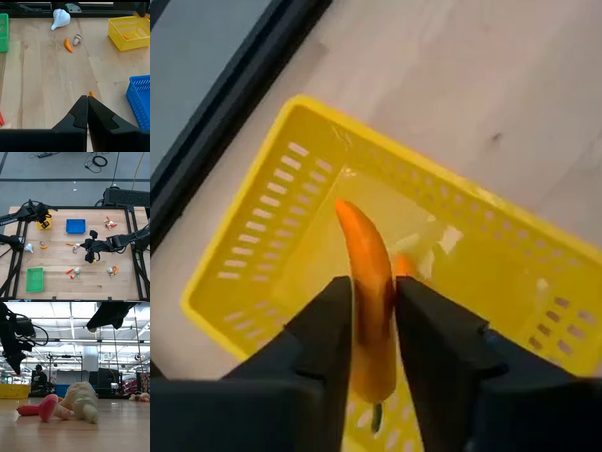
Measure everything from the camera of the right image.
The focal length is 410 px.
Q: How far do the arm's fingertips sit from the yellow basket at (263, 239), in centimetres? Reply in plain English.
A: Distance from the fingertips to the yellow basket at (263, 239): 10.9 centimeters.
